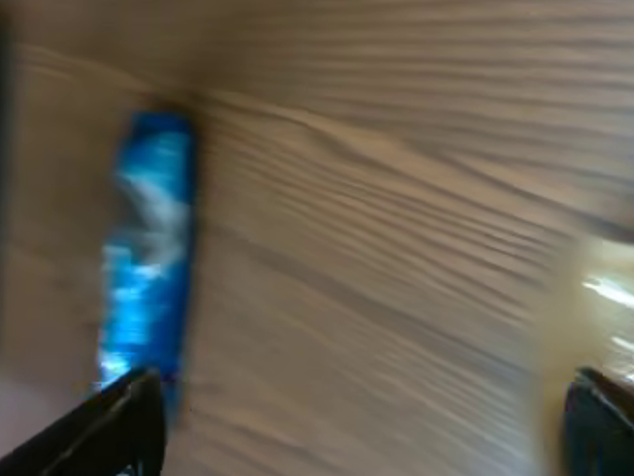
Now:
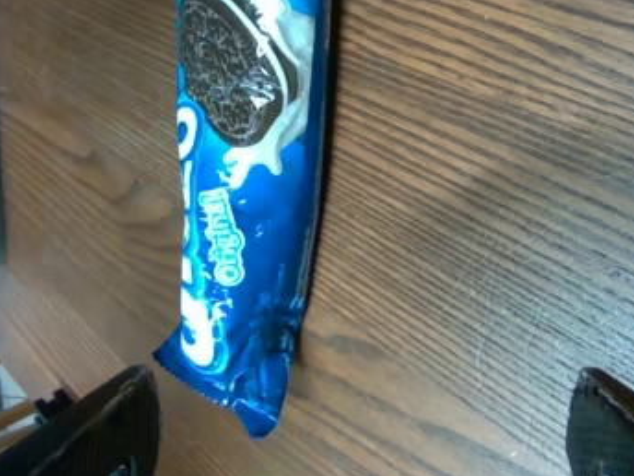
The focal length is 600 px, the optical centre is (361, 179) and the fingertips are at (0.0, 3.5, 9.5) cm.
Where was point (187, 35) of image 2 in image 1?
[120, 209]
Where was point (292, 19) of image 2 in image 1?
[174, 204]
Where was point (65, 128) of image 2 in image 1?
[48, 262]
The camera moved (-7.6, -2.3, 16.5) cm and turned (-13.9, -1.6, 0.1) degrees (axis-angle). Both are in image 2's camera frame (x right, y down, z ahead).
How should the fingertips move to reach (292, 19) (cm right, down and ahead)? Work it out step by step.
Match in image 1: (174, 204)
Lens distortion: small
Without the rotation = (174, 204) rotated by (13.9, 1.6, -0.1) degrees = (189, 57)
Parallax in x = 189 - 292 = -103 px
Pixels from centre = 189 - 361 = -172 px
Depth = (focal length * move right - pixels from centre * move ahead) / parallax = (600 * (-7.6) - (-172) * 16.5) / (-103) = (-4560 - (-2838)) / (-103) = -1722 / (-103) = 16.7 cm
Right of the camera = (x - centre x) * depth / focal length = (292 - 361) * 16.7 / 600 = -1.9 cm
Down from the camera = (y - centre y) * depth / focal length = (19 - 179) * 16.7 / 600 = -4.5 cm
From the fingertips = (right, down, depth) - fingertips = (-1.9, -4.5, 16.7) - (0.0, 3.5, 9.5) = (-1.9, -8.0, 7.2) cm
Between the fingers? no
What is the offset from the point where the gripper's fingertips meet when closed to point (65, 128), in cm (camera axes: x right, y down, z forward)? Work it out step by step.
Match in image 1: (48, 262)
Lens distortion: small, but the point shifts too little to triangulate reliably
Depth ≈ 30.6 cm
Right of the camera = (x - centre x) * depth / focal length = (65 - 361) * 30.6 / 600 = -15.1 cm
Down from the camera = (y - centre y) * depth / focal length = (128 - 179) * 30.6 / 600 = -2.6 cm
From the fingertips = (right, down, depth) - fingertips = (-15.1, -2.6, 30.6) - (0.0, 3.5, 9.5) = (-15.1, -6.1, 21.1) cm
Between the fingers? no
